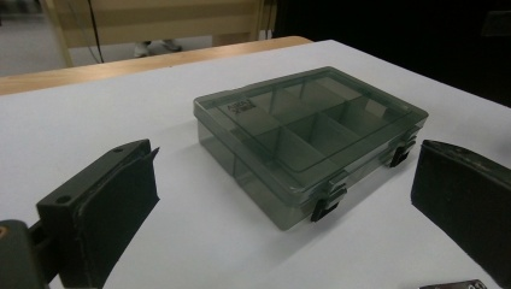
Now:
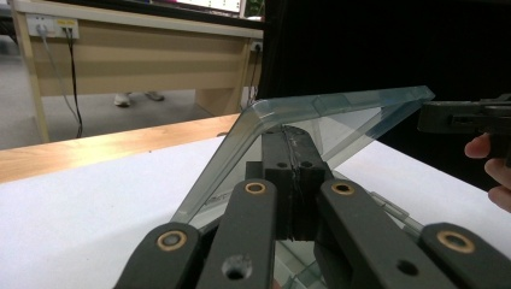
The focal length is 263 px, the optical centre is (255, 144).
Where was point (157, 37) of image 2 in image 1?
out of view
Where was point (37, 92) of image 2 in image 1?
[64, 43]
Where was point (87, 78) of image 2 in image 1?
[107, 28]
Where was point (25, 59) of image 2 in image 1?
[49, 12]
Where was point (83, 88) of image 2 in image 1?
[104, 37]
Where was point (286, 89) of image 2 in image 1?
[302, 27]
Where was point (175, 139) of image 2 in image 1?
[192, 61]
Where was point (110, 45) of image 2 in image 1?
out of view
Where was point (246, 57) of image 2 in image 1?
[261, 0]
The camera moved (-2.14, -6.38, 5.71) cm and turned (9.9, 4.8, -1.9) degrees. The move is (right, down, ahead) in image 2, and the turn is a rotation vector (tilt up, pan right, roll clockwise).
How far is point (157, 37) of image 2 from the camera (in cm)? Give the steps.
Same point in image 1: out of view, so can't triangulate
Estimated depth ≈ 139.3 cm
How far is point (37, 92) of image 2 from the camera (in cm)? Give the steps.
Same point in image 1: (64, 43)
Lens distortion: small
Without the rotation = (64, 43) rotated by (-9.9, -4.8, 1.9) degrees = (43, 81)
Disparity in y = 81 - 92 = -11 px
Pixels from centre = 81 - 144 = -63 px
Depth = (focal length × move down - pixels from centre × move ahead) / disparity = (263 × (-6.38) - (-63) × 5.71) / (-11) = (-1677.94 - (-359.73)) / (-11) = -1318.21 / (-11) = 119.8 cm
